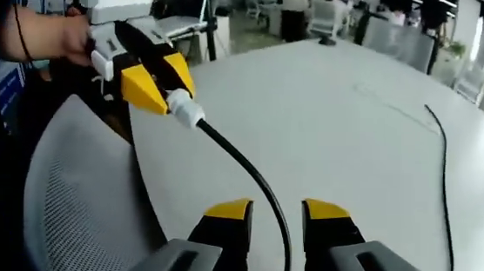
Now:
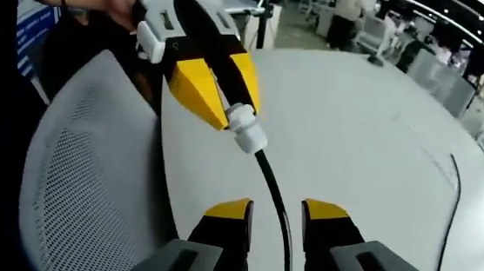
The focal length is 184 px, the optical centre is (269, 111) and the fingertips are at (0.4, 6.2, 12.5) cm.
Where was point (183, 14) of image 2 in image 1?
[123, 37]
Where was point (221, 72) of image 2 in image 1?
[158, 71]
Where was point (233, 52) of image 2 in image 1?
[166, 54]
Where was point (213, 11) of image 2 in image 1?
[147, 30]
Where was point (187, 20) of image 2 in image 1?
[127, 40]
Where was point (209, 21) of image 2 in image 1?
[144, 37]
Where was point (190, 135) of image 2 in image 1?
[161, 153]
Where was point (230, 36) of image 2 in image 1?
[162, 44]
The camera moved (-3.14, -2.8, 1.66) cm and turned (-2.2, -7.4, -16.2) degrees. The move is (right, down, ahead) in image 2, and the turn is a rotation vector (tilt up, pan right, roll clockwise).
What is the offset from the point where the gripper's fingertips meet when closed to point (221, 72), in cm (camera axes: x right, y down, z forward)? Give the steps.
In image 1: (158, 71)
Lens distortion: too large to triangulate
Estimated depth ≈ 13.4 cm
Right of the camera ≈ -3.7 cm
Down from the camera ≈ -2.9 cm
Offset = (right, down, depth) − fingertips = (-3.7, -2.9, 13.4) − (0.4, 6.2, 12.5) = (-4.1, -9.1, 0.9) cm
Between the fingers? no
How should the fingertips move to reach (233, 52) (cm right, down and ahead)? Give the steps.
In image 1: (166, 54)
Lens distortion: too large to triangulate
Estimated depth ≈ 13.2 cm
Right of the camera ≈ -2.7 cm
Down from the camera ≈ -4.4 cm
Offset = (right, down, depth) − fingertips = (-2.7, -4.4, 13.2) − (0.4, 6.2, 12.5) = (-3.1, -10.6, 0.7) cm
Between the fingers? no
